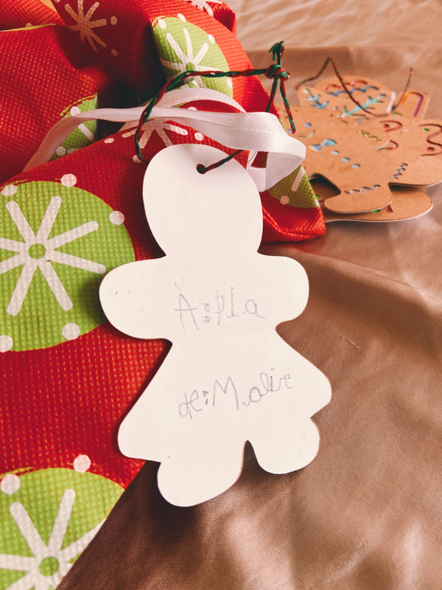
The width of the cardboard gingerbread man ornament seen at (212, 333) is 54 millimetres.
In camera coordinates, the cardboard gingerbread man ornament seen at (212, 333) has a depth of 215 millimetres.
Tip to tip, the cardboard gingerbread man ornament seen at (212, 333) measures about 98 millimetres.
